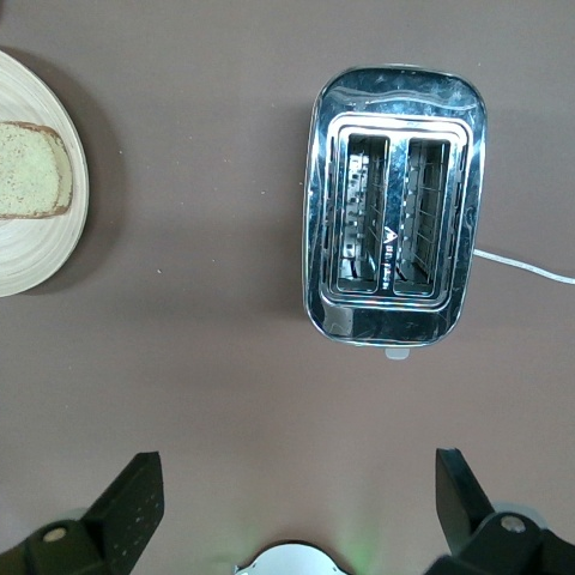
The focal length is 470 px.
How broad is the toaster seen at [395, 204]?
Looks like 15.4 centimetres.
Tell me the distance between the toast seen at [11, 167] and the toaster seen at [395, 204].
46.3 centimetres
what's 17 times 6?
17 times 6 is 102.
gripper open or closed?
open, fingers wide apart
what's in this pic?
A shiny two-slot toaster with a white cord sits on a grey-brown surface, with sliced bread on a pale round plate at the left and black gripper fingers at the bottom.
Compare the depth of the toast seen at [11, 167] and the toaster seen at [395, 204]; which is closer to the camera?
I'd say the toaster.
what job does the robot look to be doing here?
It looks set up to make toast, probably by moving bread between the plate and the toaster.
